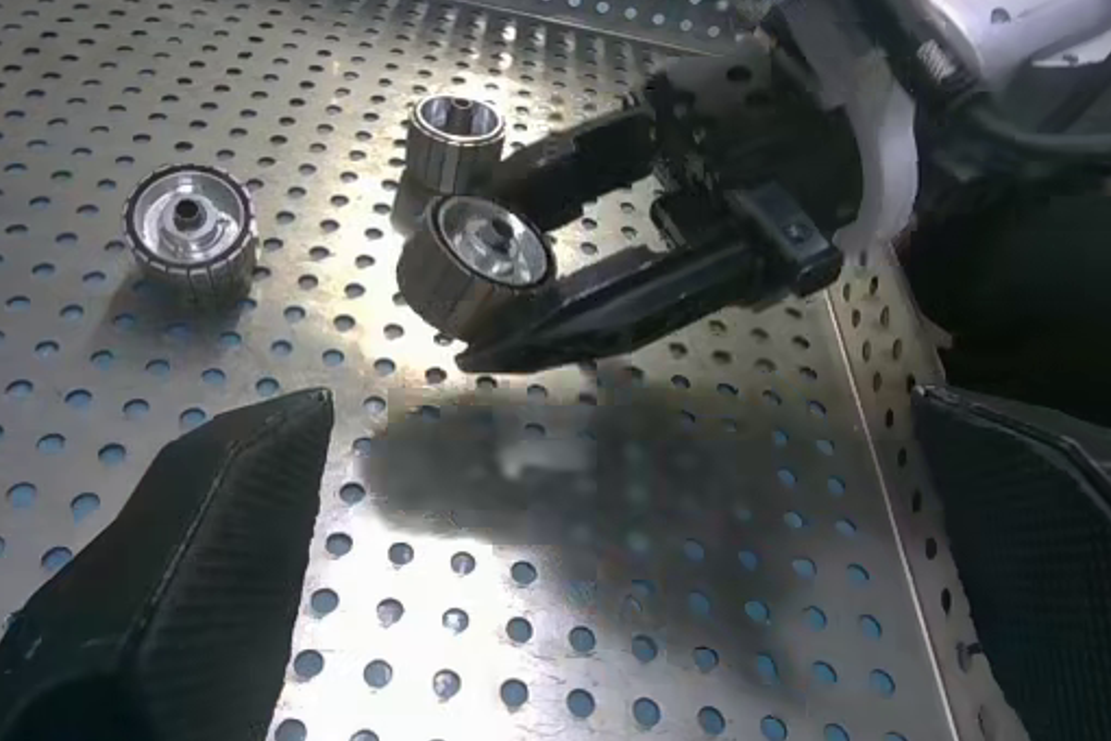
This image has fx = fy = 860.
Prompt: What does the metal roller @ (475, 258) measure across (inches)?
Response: Around 1.5 inches

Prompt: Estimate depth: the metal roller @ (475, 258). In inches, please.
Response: Around 8.8 inches

